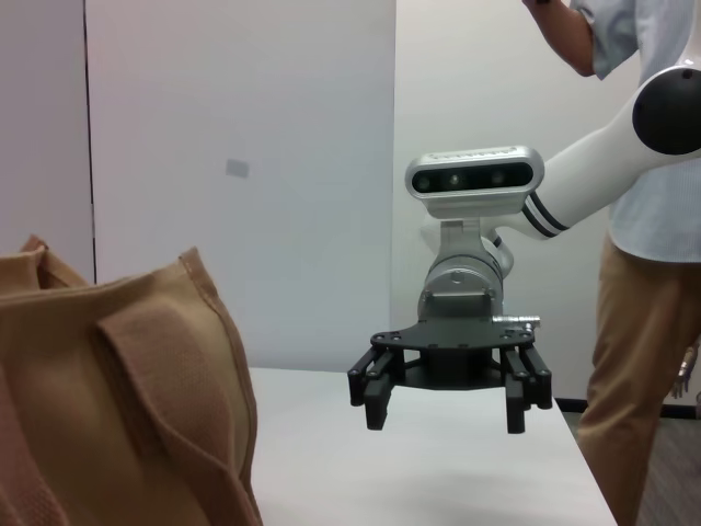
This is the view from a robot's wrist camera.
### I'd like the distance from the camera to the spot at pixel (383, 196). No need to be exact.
The spot at pixel (383, 196) sits about 35 in away.

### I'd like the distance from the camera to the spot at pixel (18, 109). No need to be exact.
The spot at pixel (18, 109) sits about 30 in away.

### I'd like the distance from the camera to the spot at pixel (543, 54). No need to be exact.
The spot at pixel (543, 54) sits about 79 in away.

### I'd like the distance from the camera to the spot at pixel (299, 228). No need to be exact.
The spot at pixel (299, 228) sits about 36 in away.

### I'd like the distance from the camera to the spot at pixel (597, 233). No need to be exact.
The spot at pixel (597, 233) sits about 83 in away.

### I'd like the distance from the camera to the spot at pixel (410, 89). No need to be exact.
The spot at pixel (410, 89) sits about 80 in away.

